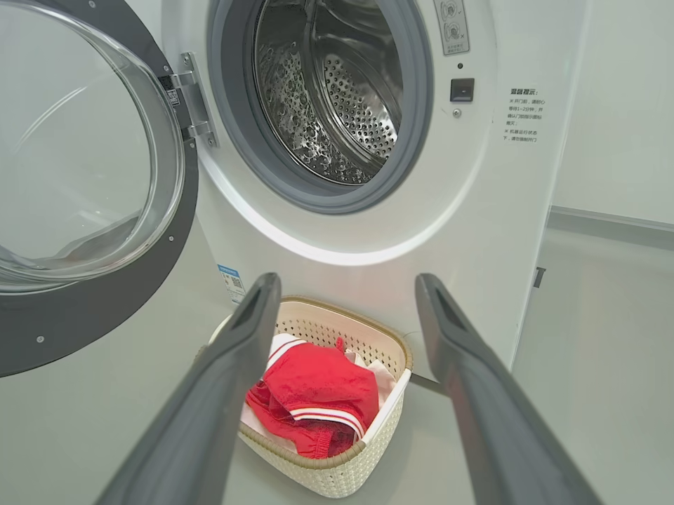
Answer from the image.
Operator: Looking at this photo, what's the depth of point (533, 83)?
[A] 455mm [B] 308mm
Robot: B
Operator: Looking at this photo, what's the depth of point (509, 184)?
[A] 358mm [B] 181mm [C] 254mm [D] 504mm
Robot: A
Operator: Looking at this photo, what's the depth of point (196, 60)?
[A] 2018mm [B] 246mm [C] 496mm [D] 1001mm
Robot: C
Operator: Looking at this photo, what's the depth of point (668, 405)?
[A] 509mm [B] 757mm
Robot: A
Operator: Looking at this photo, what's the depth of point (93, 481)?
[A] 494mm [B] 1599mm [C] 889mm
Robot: A
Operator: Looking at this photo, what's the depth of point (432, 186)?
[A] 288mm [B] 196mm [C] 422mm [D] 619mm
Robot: C
